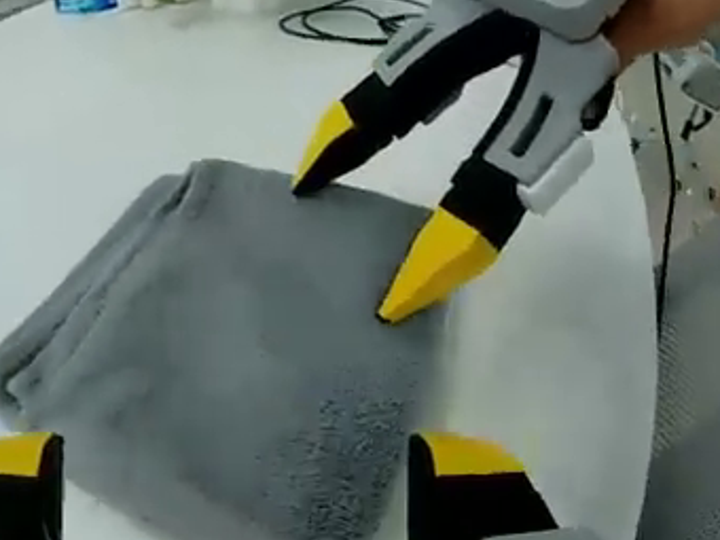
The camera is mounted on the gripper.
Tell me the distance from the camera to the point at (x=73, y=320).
around 6.6 inches
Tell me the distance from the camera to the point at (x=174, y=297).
around 7.2 inches
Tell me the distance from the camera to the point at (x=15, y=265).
around 8.6 inches
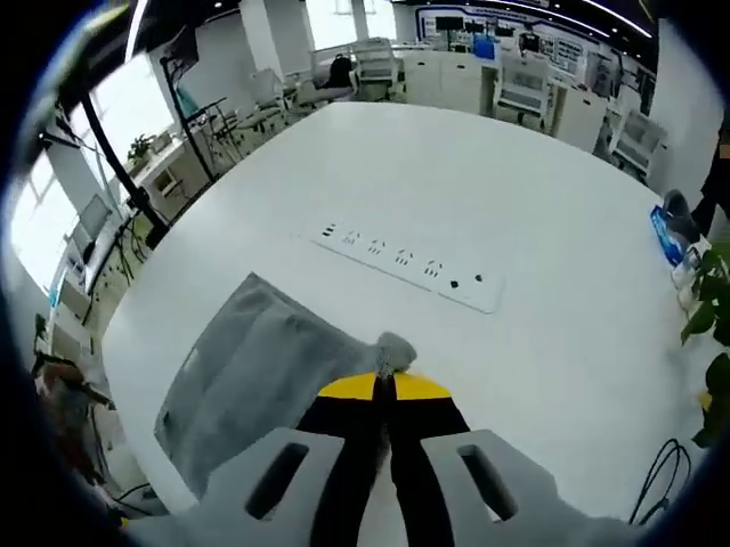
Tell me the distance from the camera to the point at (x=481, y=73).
around 58.6 inches
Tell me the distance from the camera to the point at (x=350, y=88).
around 72.7 inches
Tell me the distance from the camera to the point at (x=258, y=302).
around 12.1 inches
